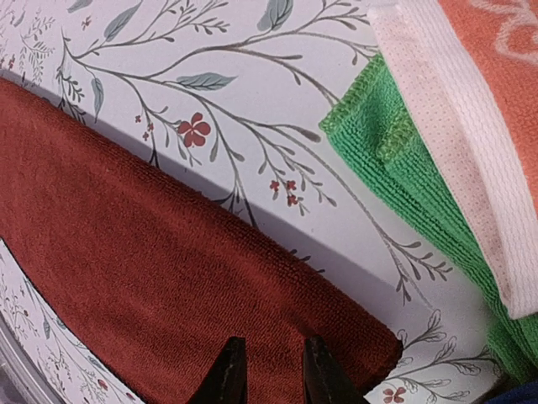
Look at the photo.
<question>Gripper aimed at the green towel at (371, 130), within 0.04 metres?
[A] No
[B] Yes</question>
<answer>A</answer>
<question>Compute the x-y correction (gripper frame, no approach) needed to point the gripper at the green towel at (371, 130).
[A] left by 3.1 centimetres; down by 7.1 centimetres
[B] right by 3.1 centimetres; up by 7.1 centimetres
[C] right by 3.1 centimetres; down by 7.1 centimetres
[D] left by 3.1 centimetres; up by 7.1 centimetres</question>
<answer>B</answer>
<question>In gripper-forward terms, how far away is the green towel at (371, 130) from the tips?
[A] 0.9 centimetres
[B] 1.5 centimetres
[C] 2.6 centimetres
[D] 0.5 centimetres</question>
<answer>C</answer>
